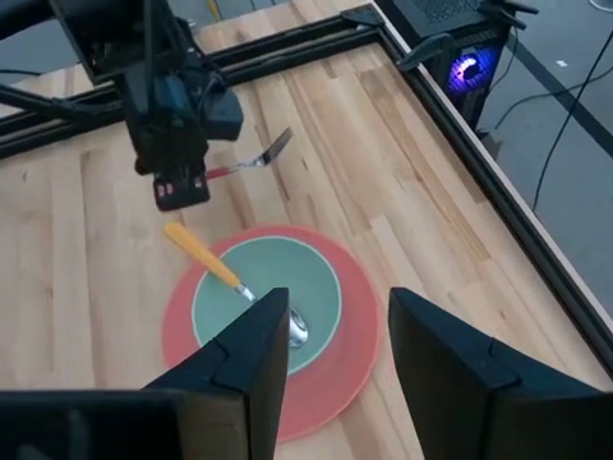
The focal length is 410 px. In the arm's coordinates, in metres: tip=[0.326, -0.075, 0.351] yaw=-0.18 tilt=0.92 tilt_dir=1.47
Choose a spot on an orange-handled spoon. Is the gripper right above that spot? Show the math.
Orange-handled spoon: pixel (176, 231)
Where the gripper would land: (354, 438)
Offset right in the picture ≈ -0.168 m
Offset up in the picture ≈ 0.178 m
Picture right, in the arm's axes = (cos(yaw), sin(yaw)) = (cos(-0.18), sin(-0.18)) = (0.984, -0.179)
Picture up, in the arm's axes = (-sin(yaw), cos(yaw)) = (0.179, 0.984)
Move = offset right · picture right + offset up · picture up = -0.168 · (0.984, -0.179) + 0.178 · (0.179, 0.984) = (-0.133, 0.205) m
Goal = tip + move = (0.326, -0.075) + (-0.133, 0.205) = (0.193, 0.130) m
Distance to move = √((-0.133)² + 0.205²) = 0.244 m
Lined up (within 0.02 m)? 0.244 ≥ 0.02, so no
